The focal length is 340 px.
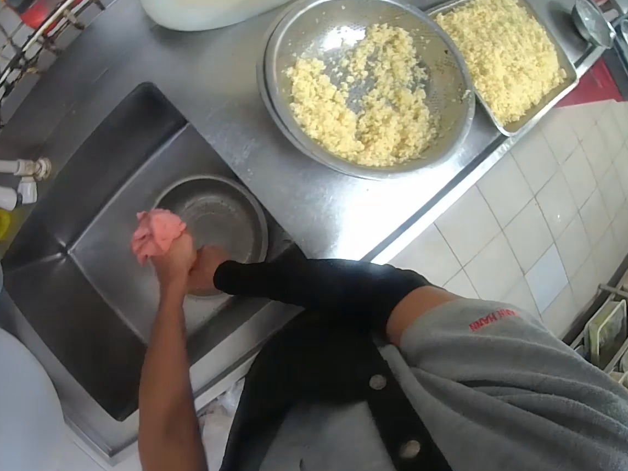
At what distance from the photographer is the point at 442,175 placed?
0.650 m

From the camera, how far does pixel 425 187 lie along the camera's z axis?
2.116 ft

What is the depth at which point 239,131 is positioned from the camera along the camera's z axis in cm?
59.7

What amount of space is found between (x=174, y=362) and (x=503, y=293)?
1.718 meters

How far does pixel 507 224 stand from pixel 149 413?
180.3cm

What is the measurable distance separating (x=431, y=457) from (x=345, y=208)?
1.663ft

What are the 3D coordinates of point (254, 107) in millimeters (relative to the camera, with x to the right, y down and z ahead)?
(-105, -242, 593)

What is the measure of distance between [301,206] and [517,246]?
149.5cm

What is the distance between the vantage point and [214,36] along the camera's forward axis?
23.10 inches

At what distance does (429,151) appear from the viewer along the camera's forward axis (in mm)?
544

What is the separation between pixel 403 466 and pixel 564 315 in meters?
2.208

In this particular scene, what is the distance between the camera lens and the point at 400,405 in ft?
0.713

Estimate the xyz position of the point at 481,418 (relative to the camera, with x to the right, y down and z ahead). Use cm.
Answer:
(10.2, 10.1, 15.8)

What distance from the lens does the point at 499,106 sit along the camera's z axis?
0.612 m

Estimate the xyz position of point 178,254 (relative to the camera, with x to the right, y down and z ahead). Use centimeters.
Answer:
(-23.0, 2.9, 54.2)

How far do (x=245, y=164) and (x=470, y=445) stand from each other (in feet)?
1.842

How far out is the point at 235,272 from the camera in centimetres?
54.9

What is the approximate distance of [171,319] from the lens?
1.482 ft
